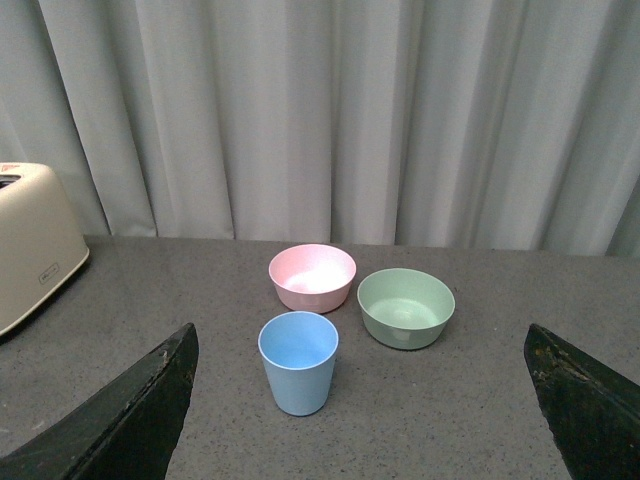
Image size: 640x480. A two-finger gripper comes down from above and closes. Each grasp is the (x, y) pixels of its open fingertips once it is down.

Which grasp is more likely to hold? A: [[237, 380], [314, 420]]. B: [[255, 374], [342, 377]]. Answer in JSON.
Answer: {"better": "B", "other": "slips"}

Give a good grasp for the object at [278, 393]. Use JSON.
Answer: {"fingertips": [[254, 374], [342, 381]]}

